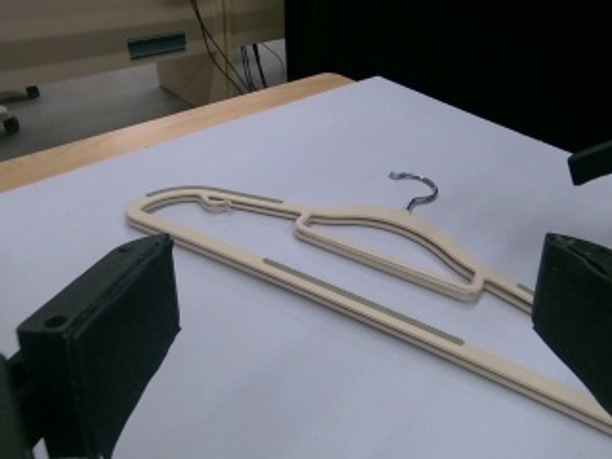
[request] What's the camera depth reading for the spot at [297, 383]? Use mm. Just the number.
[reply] 248
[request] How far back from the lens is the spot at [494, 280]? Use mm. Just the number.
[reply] 311
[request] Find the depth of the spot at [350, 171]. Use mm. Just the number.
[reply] 439
